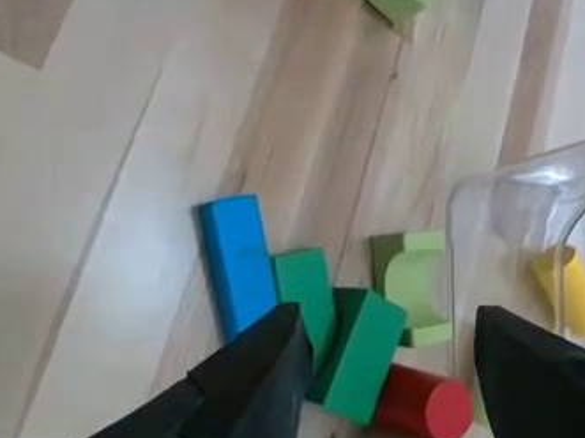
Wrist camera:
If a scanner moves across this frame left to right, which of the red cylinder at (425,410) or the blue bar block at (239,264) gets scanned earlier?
the blue bar block
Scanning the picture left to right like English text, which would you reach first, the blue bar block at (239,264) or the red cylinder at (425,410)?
the blue bar block
